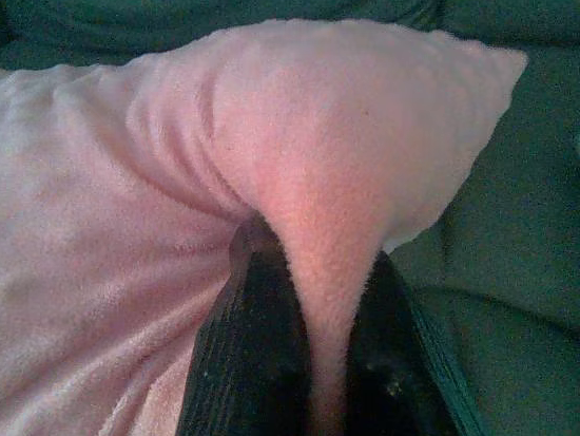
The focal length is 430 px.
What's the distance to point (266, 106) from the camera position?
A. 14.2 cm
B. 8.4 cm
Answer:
B
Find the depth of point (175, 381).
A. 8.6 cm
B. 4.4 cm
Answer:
A
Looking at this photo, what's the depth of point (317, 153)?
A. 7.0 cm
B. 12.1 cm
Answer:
A
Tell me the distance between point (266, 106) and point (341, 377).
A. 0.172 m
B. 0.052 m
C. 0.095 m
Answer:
B
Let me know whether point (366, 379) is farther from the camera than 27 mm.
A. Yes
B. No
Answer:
A
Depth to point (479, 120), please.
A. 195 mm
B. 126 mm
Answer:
B
